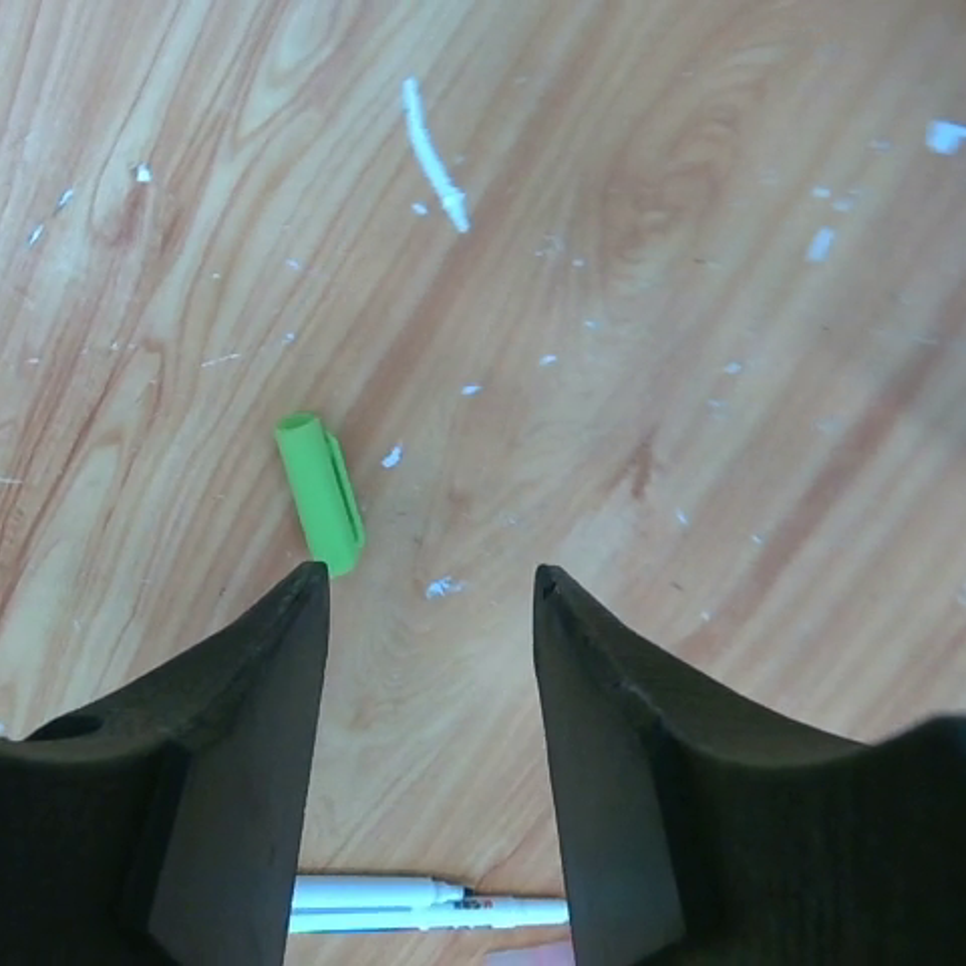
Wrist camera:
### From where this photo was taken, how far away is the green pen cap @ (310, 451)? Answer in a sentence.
Measured from the camera, the green pen cap @ (310, 451) is 18.5 centimeters away.

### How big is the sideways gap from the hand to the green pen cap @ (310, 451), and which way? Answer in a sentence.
The lateral shift required before the jaws line up with the green pen cap @ (310, 451) is 2.3 centimeters to the left.

